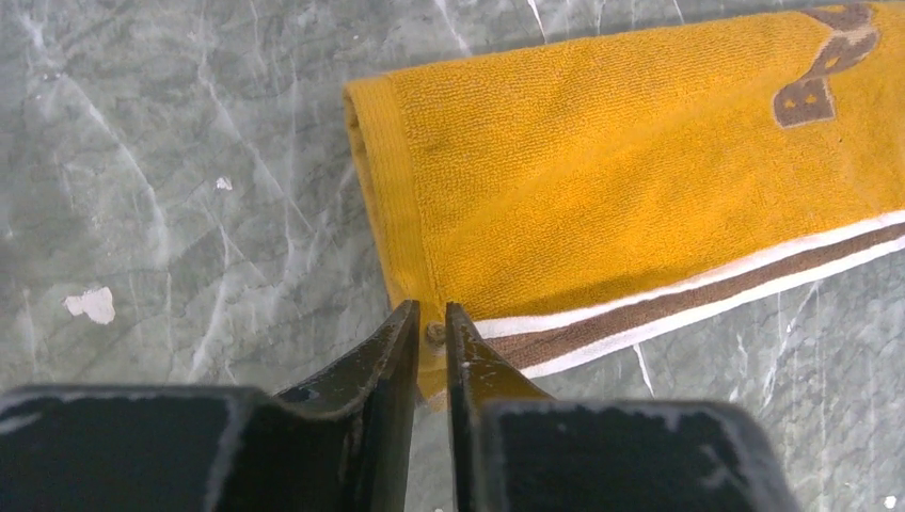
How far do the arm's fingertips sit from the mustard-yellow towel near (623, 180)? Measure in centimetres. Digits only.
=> 10.0
